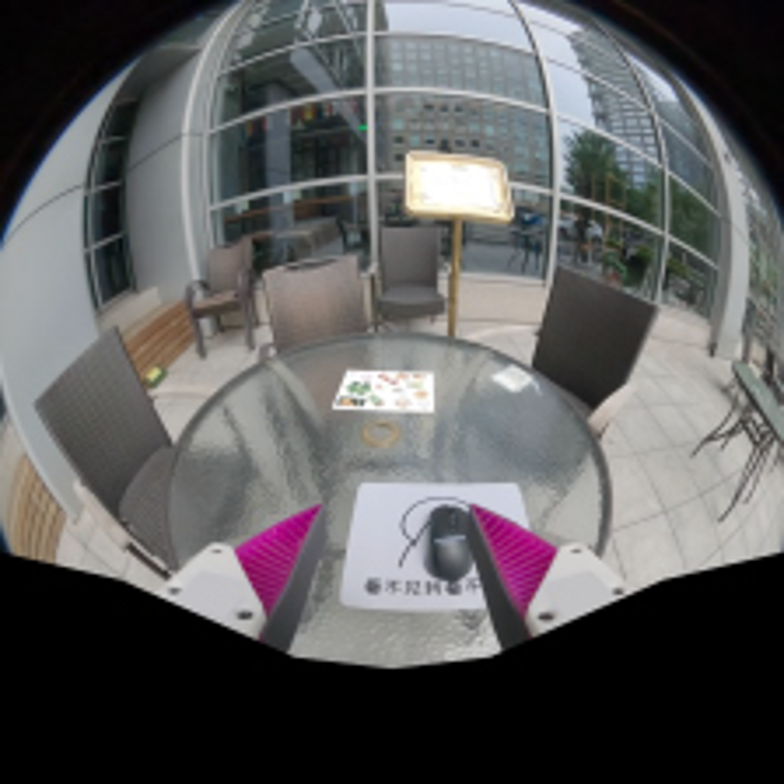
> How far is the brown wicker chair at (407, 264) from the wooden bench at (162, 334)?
approx. 2432 mm
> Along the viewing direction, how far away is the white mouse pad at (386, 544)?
approx. 392 mm
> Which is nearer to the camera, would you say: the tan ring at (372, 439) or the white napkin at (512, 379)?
the tan ring
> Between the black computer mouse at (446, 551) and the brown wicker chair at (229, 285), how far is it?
approx. 3041 mm
